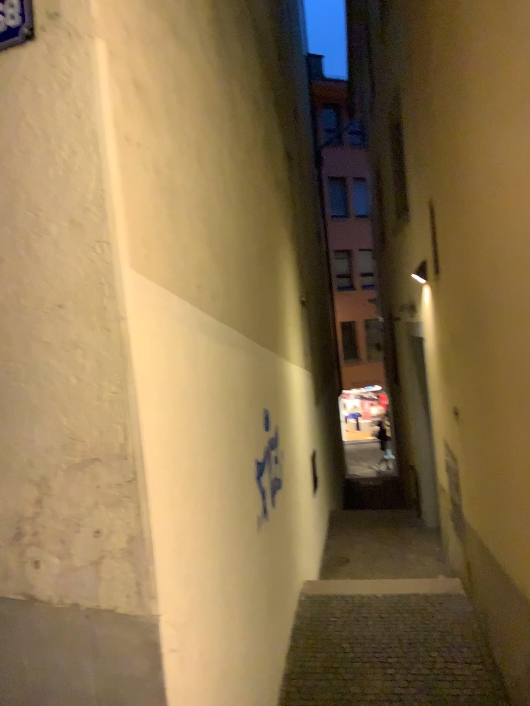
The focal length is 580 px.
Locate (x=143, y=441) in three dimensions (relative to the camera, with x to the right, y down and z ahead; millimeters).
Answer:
(-351, 280, 1698)

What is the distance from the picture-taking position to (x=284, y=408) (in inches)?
175

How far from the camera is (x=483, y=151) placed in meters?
2.64

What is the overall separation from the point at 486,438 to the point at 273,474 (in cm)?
135

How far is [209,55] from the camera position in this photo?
291cm

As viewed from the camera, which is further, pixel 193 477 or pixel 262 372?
pixel 262 372

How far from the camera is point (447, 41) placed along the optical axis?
3254mm

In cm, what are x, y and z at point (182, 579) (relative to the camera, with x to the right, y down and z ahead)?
(-27, 78, 193)

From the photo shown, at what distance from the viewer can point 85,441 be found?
5.73ft

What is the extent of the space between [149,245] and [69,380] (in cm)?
49

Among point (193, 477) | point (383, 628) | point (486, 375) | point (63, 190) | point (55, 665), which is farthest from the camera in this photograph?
point (383, 628)

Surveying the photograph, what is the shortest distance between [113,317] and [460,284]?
7.35 feet

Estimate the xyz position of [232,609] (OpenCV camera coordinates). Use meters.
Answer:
(-0.14, 1.17, 2.58)

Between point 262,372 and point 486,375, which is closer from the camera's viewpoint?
point 486,375

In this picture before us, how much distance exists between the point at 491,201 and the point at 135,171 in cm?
174

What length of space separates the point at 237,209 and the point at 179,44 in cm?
105

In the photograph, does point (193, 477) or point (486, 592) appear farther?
point (486, 592)

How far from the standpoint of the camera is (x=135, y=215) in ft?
5.83

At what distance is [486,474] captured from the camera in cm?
373

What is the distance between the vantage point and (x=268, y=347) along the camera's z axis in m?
4.06

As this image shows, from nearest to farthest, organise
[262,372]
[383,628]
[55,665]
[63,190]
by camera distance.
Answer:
[63,190] → [55,665] → [262,372] → [383,628]

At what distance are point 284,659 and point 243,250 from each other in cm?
269

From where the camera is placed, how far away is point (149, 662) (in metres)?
1.73
